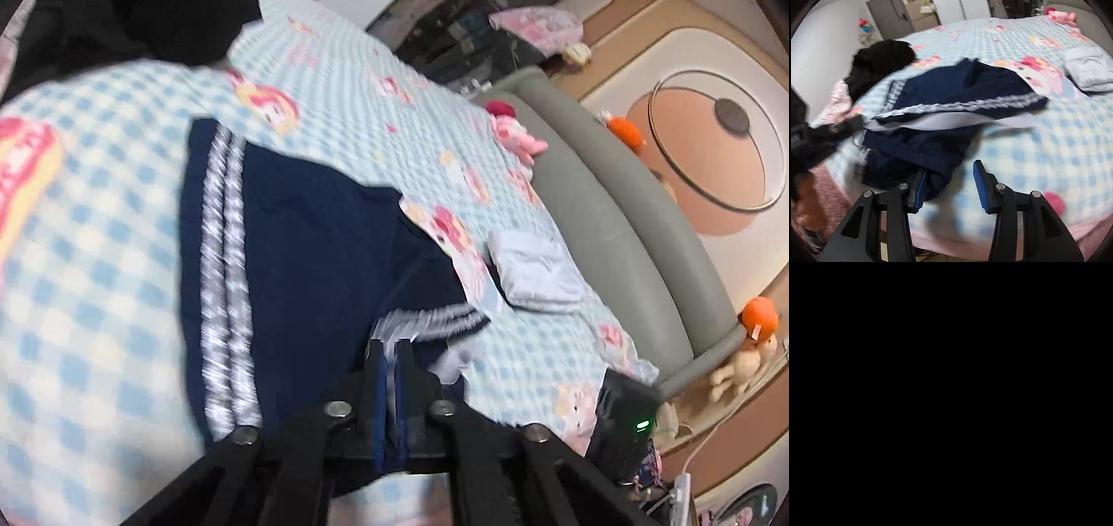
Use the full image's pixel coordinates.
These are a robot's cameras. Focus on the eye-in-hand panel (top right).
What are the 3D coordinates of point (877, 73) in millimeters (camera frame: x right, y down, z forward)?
(-293, -230, 389)

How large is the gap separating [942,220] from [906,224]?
7.6 cm

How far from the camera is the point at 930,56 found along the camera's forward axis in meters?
0.420

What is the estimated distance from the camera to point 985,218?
0.096m

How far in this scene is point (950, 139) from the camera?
13.1cm

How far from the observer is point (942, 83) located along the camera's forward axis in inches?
9.18

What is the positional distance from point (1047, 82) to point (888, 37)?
3.279 metres

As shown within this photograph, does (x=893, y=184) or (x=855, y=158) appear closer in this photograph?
(x=893, y=184)

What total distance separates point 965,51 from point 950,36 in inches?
16.05

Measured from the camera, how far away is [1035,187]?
0.313 ft

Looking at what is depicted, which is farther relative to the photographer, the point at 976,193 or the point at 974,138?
the point at 974,138

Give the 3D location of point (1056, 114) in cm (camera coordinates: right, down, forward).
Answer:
(15.3, -2.5, 13.1)

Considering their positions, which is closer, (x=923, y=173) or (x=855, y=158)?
(x=923, y=173)

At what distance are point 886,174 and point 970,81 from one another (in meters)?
0.206

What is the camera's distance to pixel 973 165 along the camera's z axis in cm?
11.8

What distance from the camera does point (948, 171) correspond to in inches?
4.41

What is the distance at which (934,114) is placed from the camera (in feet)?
0.438

